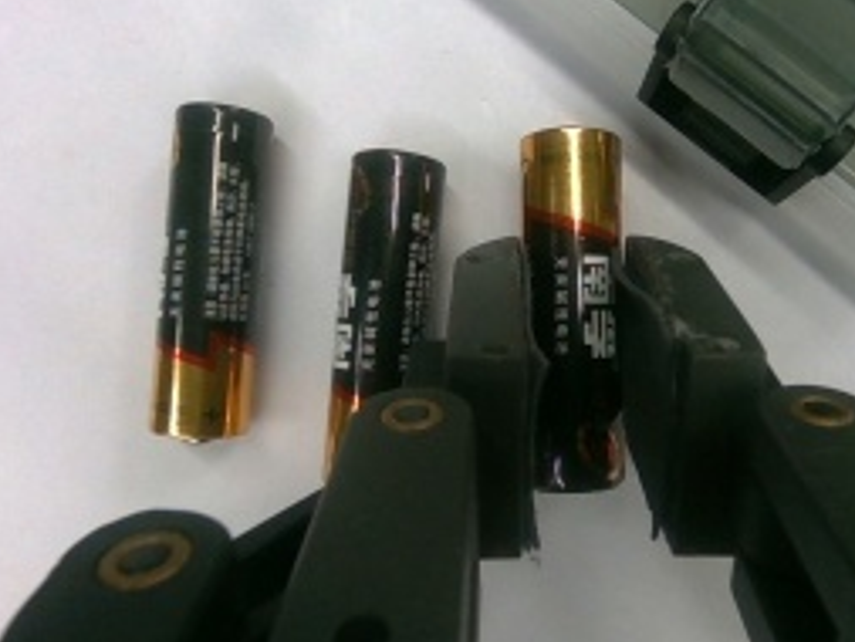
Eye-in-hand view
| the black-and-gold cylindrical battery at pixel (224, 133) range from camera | 11 cm |
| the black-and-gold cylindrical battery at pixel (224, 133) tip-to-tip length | 5 cm |
